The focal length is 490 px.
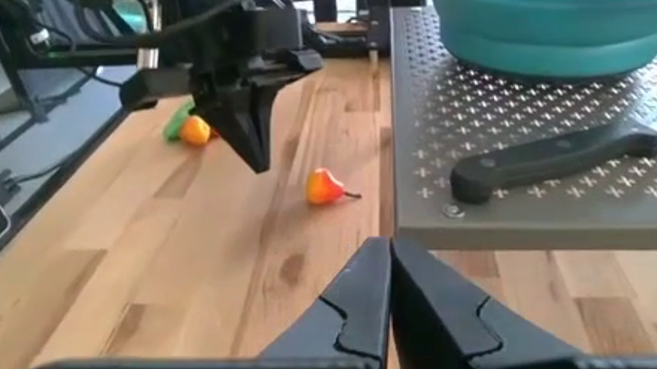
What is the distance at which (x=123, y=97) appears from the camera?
1.209 ft

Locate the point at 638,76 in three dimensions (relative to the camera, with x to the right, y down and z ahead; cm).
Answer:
(19.1, -6.6, 28.8)

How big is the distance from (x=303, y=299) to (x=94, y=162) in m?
0.308

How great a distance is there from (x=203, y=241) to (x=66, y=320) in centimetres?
10.9

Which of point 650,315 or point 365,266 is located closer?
point 365,266

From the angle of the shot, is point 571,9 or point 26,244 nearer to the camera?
point 571,9

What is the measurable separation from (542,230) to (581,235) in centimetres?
1.5

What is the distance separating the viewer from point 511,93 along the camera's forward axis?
0.918 feet

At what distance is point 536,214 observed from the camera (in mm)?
188

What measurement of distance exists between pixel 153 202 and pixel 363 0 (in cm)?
71.8

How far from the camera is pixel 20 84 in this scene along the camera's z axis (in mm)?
2646

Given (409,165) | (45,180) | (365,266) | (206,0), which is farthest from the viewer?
(45,180)

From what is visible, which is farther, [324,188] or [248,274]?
[324,188]

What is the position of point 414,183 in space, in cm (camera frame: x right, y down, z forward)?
(3.8, -0.1, 21.3)

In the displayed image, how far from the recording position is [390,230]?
1.286 ft

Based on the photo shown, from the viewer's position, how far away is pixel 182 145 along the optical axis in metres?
0.534

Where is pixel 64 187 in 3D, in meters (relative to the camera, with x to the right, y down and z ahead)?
(-0.257, 0.003, 0.482)

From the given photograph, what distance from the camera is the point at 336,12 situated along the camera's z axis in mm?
1007

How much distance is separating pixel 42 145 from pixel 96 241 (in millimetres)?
2266

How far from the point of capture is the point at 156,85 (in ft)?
1.168

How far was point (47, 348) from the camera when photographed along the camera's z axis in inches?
12.66

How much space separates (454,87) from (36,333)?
1.044 feet

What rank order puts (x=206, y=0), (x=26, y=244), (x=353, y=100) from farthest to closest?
(x=353, y=100) > (x=26, y=244) > (x=206, y=0)
